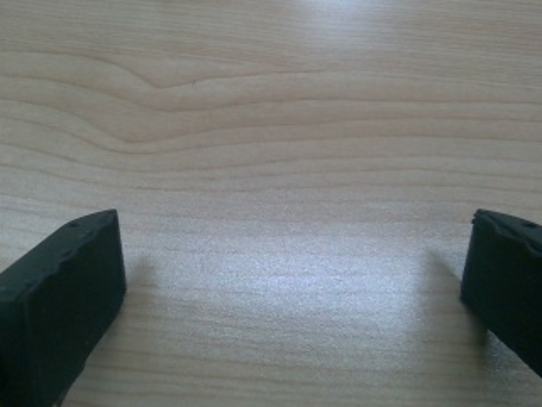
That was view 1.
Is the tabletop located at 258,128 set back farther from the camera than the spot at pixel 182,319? Yes
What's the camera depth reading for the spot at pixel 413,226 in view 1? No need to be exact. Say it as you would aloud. Four inches
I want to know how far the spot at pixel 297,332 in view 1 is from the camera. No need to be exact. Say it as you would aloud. Four inches
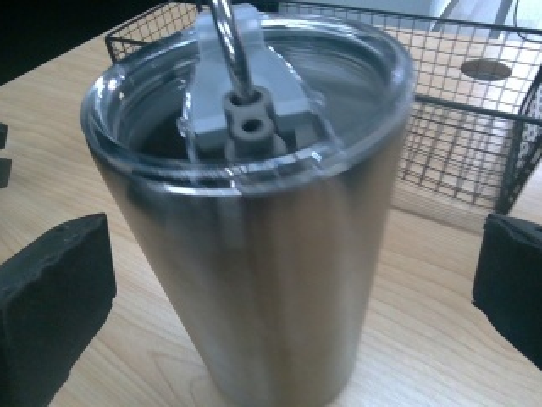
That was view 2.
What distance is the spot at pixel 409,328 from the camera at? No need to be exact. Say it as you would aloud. Eight inches
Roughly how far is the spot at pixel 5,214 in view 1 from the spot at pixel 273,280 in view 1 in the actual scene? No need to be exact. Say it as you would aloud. Three inches
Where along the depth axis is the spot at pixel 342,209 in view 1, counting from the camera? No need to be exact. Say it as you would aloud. Four inches
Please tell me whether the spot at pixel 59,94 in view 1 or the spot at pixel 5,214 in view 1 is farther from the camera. The spot at pixel 59,94 in view 1
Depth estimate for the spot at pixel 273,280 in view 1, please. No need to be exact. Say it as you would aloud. Four inches
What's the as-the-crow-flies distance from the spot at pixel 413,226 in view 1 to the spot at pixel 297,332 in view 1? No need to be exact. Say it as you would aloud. Two inches
